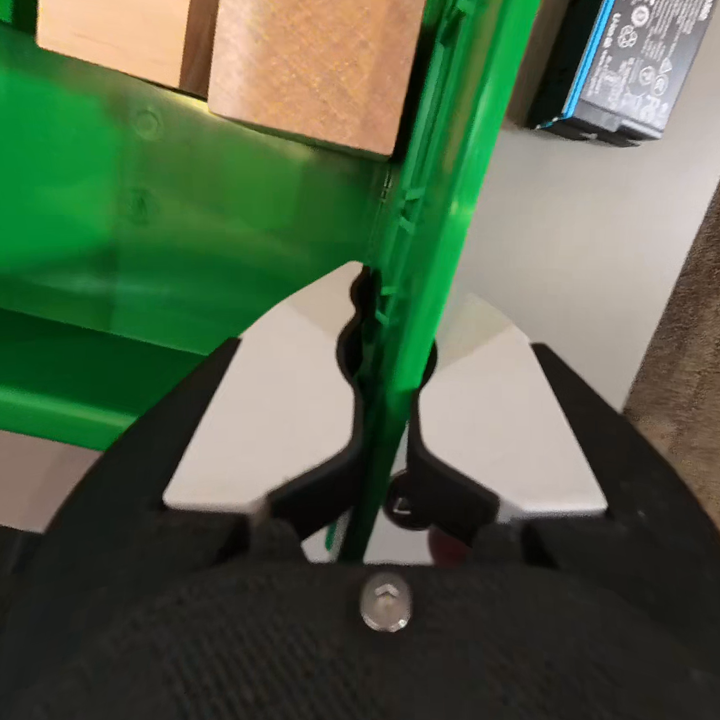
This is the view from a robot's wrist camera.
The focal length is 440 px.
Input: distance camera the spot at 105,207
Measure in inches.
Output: 6.7 inches
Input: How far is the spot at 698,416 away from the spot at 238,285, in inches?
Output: 44.2 inches
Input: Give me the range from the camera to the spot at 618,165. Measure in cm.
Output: 15.7 centimeters
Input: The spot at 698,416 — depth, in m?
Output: 0.961 meters
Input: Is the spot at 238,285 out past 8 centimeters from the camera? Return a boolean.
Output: true
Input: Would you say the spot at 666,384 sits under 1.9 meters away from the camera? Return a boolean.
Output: true
